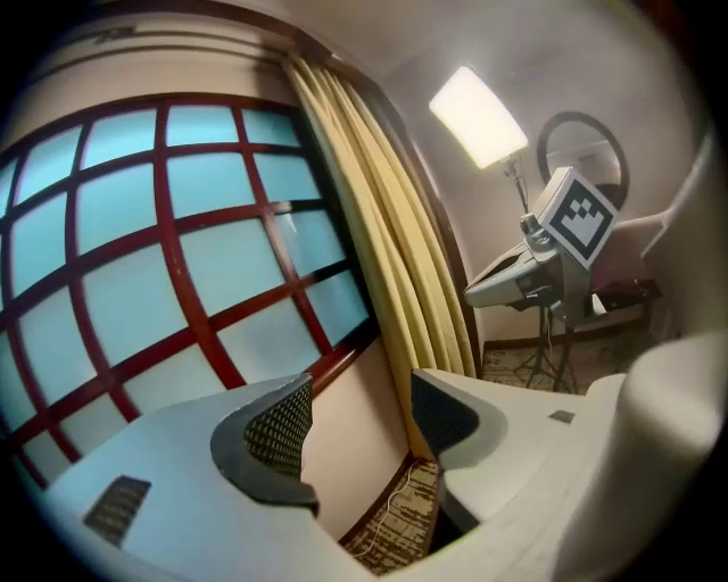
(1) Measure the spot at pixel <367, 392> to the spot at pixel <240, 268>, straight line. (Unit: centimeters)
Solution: Somewhere around 63.1 cm.
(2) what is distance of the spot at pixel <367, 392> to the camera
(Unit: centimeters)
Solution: 63.1 cm, roughly.
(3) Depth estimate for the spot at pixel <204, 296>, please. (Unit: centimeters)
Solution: I'd estimate 33.0 cm.
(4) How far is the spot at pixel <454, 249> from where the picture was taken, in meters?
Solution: It's about 0.868 m away.
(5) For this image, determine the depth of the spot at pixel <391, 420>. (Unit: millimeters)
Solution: About 707 mm.
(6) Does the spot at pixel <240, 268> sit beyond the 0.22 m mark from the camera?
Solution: yes
